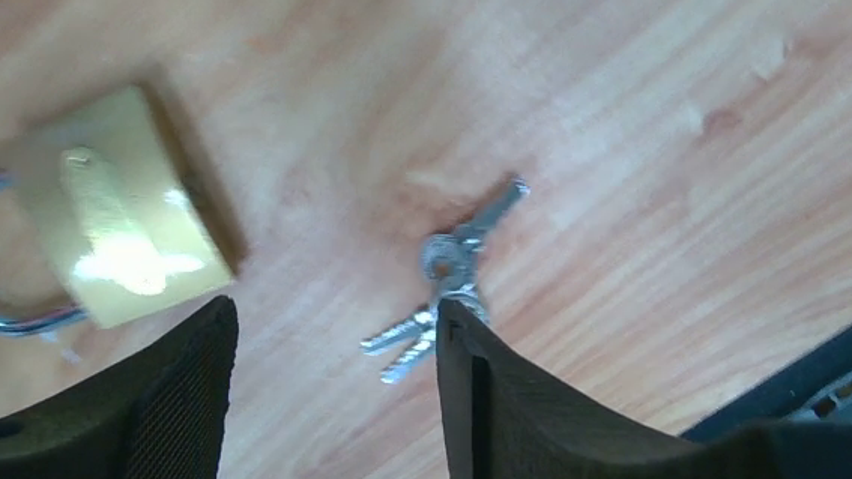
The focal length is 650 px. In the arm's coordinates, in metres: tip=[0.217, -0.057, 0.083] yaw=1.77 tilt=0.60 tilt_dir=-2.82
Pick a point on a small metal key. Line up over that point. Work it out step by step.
Small metal key: pixel (451, 250)
Where the gripper would land: (362, 238)
Error right in the image ≈ 0.028 m
Error up in the image ≈ -0.004 m
Image right, in the arm's axes = (cos(yaw), sin(yaw)) = (cos(1.77), sin(1.77)) = (-0.198, 0.980)
Image up, in the arm's axes = (-sin(yaw), cos(yaw)) = (-0.980, -0.198)
Move = error right × image right + error up × image up = 0.028 × (-0.198, 0.980) + (-0.004) × (-0.980, -0.198) = (-0.002, 0.028) m
Goal = tip + move = (0.217, -0.057) + (-0.002, 0.028) = (0.215, -0.029) m
Length of the move = √((-0.002)² + 0.028²) = 0.028 m
Lined up before moving (within 0.02 m)? 0.028 ≥ 0.02, so no
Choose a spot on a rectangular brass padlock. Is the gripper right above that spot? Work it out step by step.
Rectangular brass padlock: pixel (89, 173)
Where the gripper would land: (362, 238)
Error right in the image ≈ -0.081 m
Error up in the image ≈ 0.023 m
Image right, in the arm's axes = (cos(yaw), sin(yaw)) = (cos(1.77), sin(1.77)) = (-0.198, 0.980)
Image up, in the arm's axes = (-sin(yaw), cos(yaw)) = (-0.980, -0.198)
Move = error right × image right + error up × image up = -0.081 × (-0.198, 0.980) + 0.023 × (-0.980, -0.198) = (-0.007, -0.084) m
Goal = tip + move = (0.217, -0.057) + (-0.007, -0.084) = (0.210, -0.141) m
Length of the move = √((-0.007)² + (-0.084)²) = 0.084 m
Lined up (within 0.02 m)? 0.084 ≥ 0.02, so no
